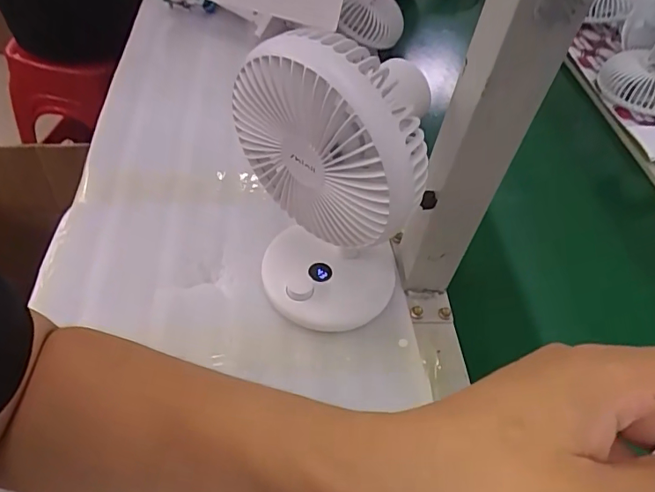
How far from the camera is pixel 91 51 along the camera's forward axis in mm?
1101

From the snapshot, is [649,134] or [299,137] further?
[649,134]

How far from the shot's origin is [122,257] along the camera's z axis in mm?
450

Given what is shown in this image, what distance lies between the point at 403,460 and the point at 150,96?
0.75 metres

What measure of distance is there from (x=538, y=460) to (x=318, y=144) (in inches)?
7.26

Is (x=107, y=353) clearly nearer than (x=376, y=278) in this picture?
Yes

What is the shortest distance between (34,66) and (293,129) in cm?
123.1

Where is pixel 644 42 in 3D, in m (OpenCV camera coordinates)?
(0.439, -0.281, 0.688)

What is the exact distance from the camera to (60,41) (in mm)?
1142

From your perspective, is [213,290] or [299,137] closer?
[299,137]

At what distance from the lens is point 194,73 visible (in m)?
0.75

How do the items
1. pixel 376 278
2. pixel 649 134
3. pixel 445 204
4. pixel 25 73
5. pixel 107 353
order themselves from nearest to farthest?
pixel 107 353, pixel 445 204, pixel 376 278, pixel 649 134, pixel 25 73

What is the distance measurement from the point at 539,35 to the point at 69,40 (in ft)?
3.82

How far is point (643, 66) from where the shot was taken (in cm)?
64.6

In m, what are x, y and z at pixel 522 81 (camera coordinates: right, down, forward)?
(0.105, -0.088, 0.268)

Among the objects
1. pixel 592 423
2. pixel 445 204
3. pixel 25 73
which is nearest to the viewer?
pixel 592 423

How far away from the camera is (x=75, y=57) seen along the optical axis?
1.14 meters

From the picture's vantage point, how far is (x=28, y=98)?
127.6cm

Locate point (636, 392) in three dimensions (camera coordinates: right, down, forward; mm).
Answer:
(99, 47, 159)

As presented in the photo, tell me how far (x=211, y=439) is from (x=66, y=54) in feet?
3.98

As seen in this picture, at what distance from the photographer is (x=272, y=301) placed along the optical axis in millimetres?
400

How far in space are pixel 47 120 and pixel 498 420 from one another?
1.43 meters

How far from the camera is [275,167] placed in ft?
1.06
